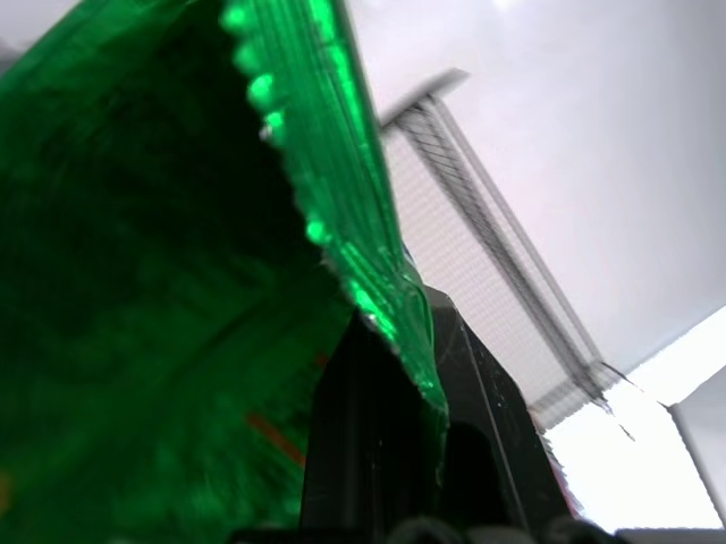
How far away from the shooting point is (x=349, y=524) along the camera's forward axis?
6.2 centimetres

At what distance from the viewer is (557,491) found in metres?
0.065

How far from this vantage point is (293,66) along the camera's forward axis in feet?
0.237

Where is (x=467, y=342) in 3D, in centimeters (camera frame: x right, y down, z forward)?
(1.8, 1.2, 7.7)

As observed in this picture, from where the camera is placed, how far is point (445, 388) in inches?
2.69

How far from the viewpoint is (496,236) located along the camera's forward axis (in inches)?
22.68

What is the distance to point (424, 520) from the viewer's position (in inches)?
2.29

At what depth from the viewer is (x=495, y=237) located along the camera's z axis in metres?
0.576

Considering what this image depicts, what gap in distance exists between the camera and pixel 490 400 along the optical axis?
0.068 m

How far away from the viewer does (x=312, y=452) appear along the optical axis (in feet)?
0.216
